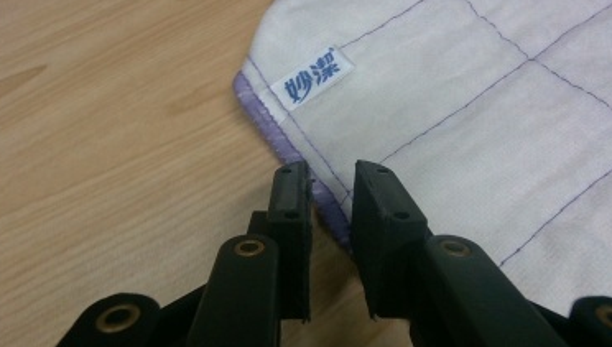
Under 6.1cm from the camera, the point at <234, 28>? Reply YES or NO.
NO.

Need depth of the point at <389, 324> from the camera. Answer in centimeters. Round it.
10cm.

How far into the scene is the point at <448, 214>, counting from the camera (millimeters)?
110mm.

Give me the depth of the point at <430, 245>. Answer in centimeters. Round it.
7cm.

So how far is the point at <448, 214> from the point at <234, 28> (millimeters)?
111mm.

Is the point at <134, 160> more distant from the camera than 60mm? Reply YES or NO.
YES.

